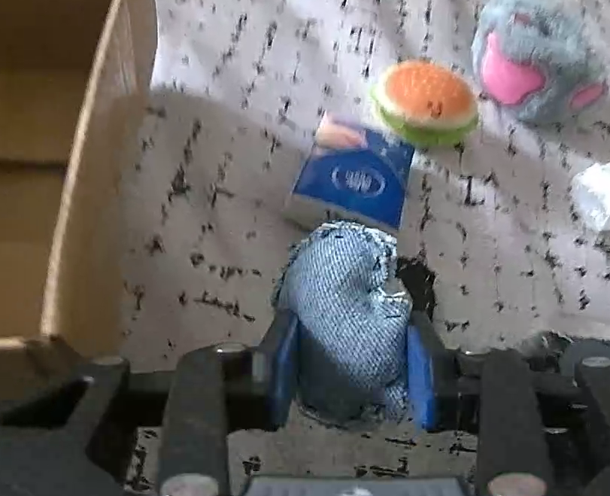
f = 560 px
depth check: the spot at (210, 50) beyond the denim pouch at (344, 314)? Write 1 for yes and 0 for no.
1
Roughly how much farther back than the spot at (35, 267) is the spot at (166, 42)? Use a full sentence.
The spot at (166, 42) is more remote from the camera than the spot at (35, 267) by 3.4 in.
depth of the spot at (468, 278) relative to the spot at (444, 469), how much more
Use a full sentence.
The range offset of the spot at (468, 278) beyond the spot at (444, 469) is 1.9 in.
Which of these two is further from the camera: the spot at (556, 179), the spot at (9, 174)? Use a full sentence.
For the spot at (556, 179) versus the spot at (9, 174), the deeper object is the spot at (556, 179).
